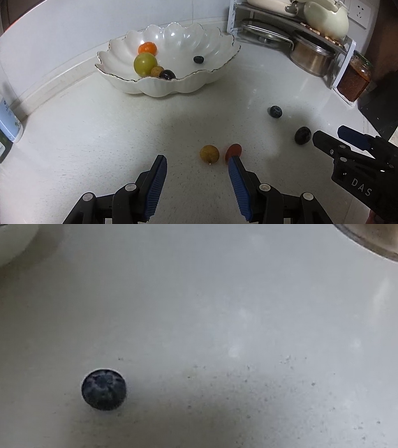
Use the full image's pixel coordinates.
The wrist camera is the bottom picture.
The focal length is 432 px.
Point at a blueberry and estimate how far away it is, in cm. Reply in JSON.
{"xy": [104, 390], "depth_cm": 21.4}
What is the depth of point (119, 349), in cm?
25.2
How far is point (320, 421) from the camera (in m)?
0.213
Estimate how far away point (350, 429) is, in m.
0.209
